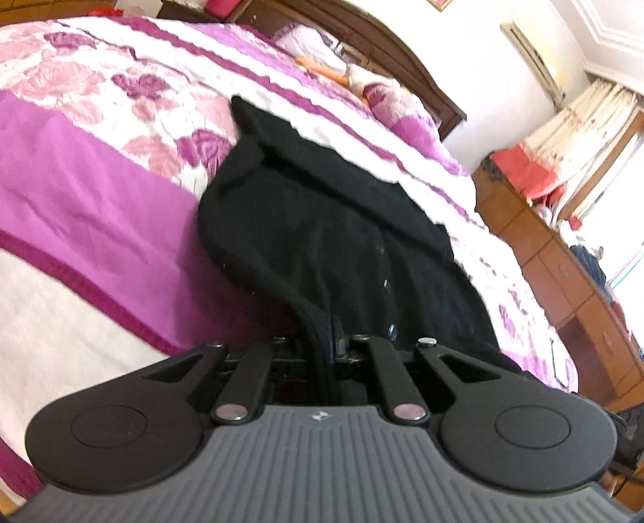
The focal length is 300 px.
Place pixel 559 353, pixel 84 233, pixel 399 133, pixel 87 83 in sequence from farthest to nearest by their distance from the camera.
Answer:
pixel 399 133, pixel 559 353, pixel 87 83, pixel 84 233

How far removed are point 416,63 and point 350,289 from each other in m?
2.31

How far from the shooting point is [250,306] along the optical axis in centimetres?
19.4

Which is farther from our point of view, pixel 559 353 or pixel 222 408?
pixel 559 353

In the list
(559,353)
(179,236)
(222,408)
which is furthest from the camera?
(559,353)

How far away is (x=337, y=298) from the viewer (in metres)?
0.25

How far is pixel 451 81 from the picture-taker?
198.8cm

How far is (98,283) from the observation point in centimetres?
13.3

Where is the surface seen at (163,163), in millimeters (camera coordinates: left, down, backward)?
(133, -77, -224)

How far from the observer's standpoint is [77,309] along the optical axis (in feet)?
0.38

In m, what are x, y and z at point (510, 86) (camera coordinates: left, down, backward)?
(-1.678, -1.482, -1.954)

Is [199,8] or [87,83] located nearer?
[87,83]

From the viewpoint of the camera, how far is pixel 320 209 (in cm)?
31.7

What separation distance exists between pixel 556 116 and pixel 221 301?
319.6 centimetres

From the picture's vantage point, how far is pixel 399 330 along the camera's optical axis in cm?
27.9

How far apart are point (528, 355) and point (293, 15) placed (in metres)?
2.24

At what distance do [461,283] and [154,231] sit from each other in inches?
16.74

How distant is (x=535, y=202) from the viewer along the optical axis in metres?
1.95

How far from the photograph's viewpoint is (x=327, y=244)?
0.935 feet

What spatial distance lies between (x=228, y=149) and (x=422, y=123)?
1.17 m

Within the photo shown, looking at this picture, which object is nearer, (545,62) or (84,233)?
(84,233)

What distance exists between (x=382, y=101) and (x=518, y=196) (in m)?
1.45

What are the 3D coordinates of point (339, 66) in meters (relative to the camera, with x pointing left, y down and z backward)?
(-0.128, -1.215, -1.684)
